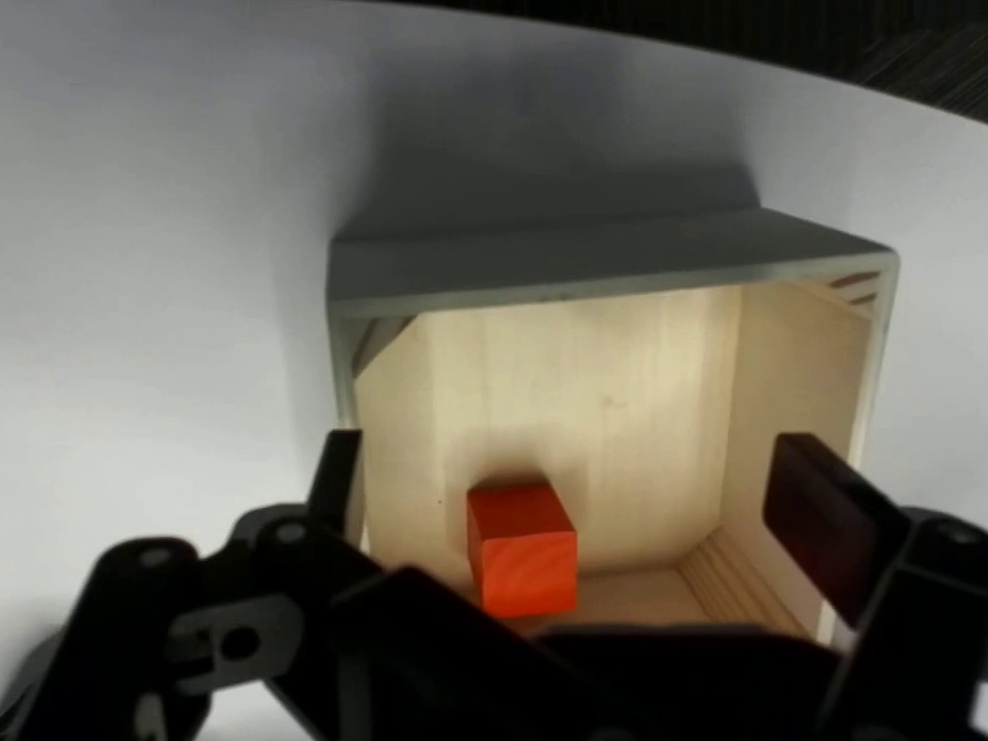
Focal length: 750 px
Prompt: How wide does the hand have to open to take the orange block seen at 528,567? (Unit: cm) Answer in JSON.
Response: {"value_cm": 3.4}

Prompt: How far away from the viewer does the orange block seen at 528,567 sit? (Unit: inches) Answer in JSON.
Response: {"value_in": 9.3}

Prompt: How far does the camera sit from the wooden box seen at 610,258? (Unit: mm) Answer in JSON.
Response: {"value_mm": 184}

